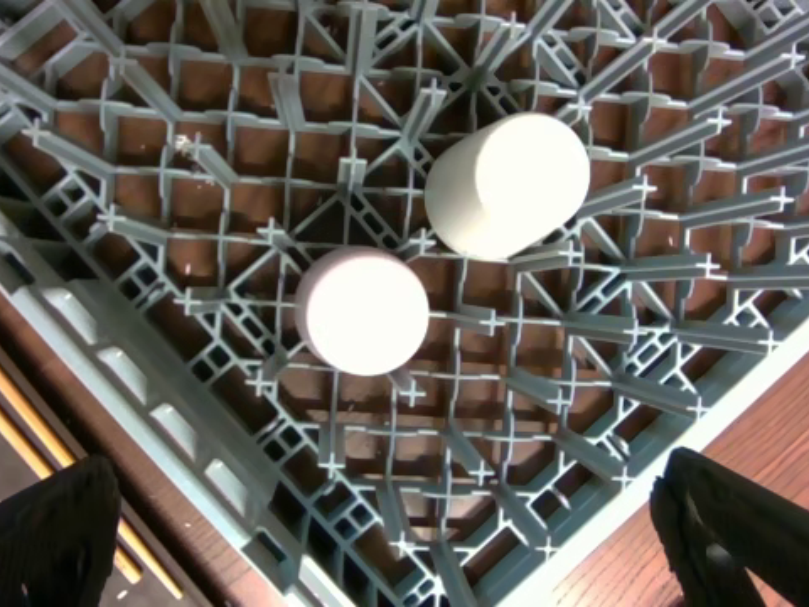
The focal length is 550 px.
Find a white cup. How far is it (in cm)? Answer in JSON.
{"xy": [508, 179], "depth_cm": 25.8}
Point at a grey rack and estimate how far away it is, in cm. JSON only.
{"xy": [796, 107], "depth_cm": 36.6}
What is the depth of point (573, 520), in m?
0.355
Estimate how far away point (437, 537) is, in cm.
36.3
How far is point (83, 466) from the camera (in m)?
0.087
